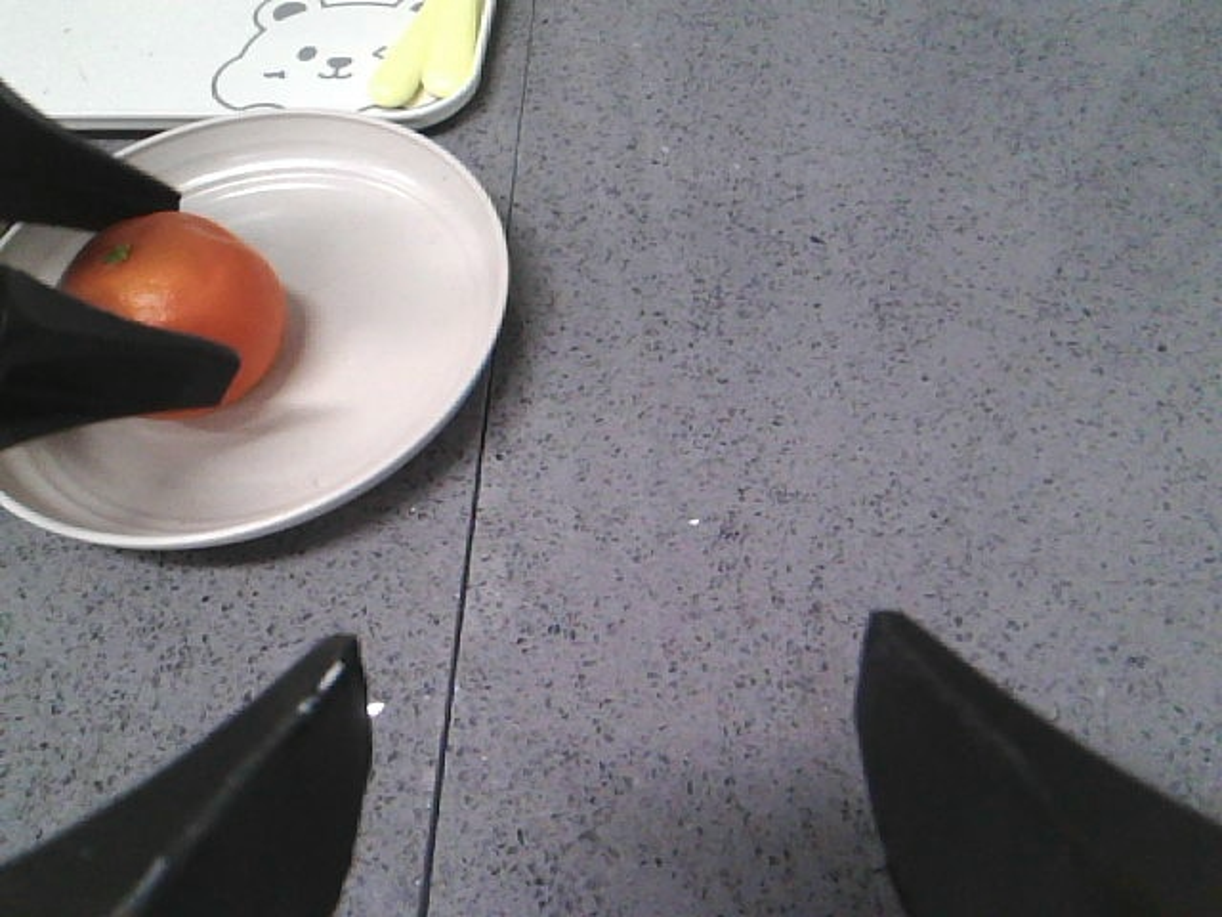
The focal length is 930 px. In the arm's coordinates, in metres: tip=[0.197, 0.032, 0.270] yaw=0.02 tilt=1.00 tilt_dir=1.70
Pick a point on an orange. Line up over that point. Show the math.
Orange: at (172, 268)
Spot straight below the gripper: (728, 909)
Gap right in the picture ≈ -0.151 m
Gap up in the picture ≈ 0.181 m
Picture right, in the arm's axes = (cos(yaw), sin(yaw)) = (cos(0.02), sin(0.02)) = (1.000, 0.020)
Picture up, in the arm's axes = (-sin(yaw), cos(yaw)) = (-0.020, 1.000)
Move = gap right * picture right + gap up * picture up = -0.151 * (1.000, 0.020) + 0.181 * (-0.020, 1.000) = (-0.155, 0.178) m
Goal = tip + move = (0.197, 0.032) + (-0.155, 0.178) = (0.042, 0.210) m
Length of the move = sqrt((-0.155)^2 + 0.178^2) = 0.236 m
Lined up before moving (within 0.02 m)? 0.236 >= 0.02, so no
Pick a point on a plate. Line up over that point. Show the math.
Plate: at (379, 234)
Spot straight below the gripper: (728, 909)
Gap right in the picture ≈ -0.114 m
Gap up in the picture ≈ 0.249 m
Picture right, in the arm's axes = (cos(yaw), sin(yaw)) = (cos(0.02), sin(0.02)) = (1.000, 0.020)
Picture up, in the arm's axes = (-sin(yaw), cos(yaw)) = (-0.020, 1.000)
Move = gap right * picture right + gap up * picture up = -0.114 * (1.000, 0.020) + 0.249 * (-0.020, 1.000) = (-0.119, 0.247) m
Goal = tip + move = (0.197, 0.032) + (-0.119, 0.247) = (0.078, 0.279) m
Length of the move = sqrt((-0.119)^2 + 0.247^2) = 0.274 m
Lined up before moving (within 0.02 m)? 0.274 >= 0.02, so no
